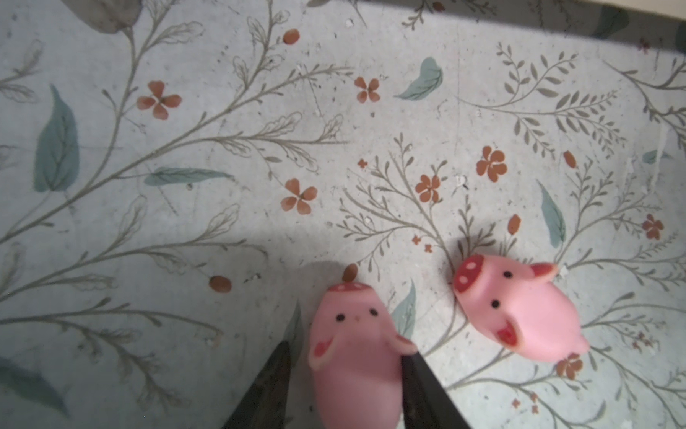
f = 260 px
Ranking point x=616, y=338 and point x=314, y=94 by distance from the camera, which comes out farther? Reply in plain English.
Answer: Point x=616, y=338.
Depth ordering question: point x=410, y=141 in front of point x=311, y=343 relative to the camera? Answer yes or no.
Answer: No.
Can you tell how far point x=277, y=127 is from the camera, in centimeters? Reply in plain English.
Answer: 10.6 centimetres, roughly.
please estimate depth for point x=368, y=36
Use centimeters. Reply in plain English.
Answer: The depth is 11.7 centimetres.
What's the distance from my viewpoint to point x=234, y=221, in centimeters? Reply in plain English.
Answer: Point x=234, y=221 sits about 10.0 centimetres away.
